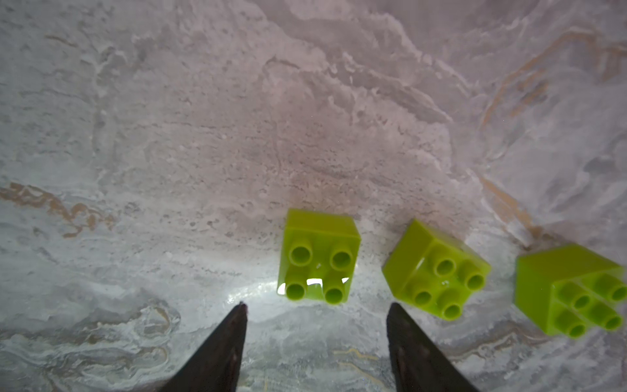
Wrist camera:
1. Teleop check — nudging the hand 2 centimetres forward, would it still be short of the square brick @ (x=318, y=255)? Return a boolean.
False
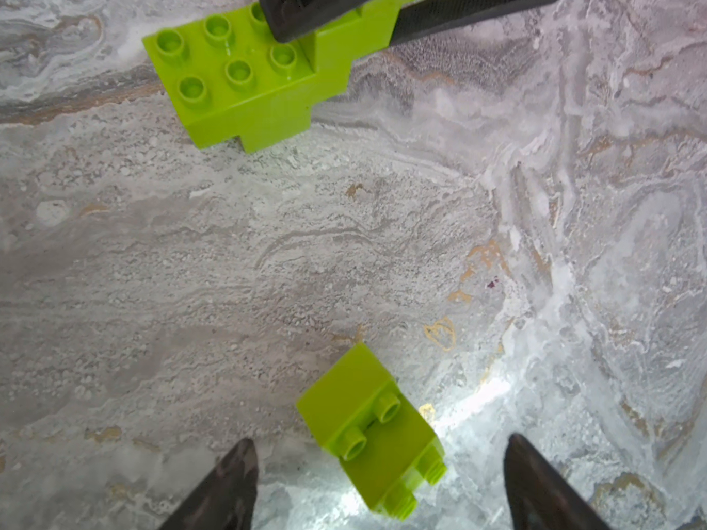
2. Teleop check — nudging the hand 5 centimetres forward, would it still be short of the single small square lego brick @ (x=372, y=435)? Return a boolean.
False
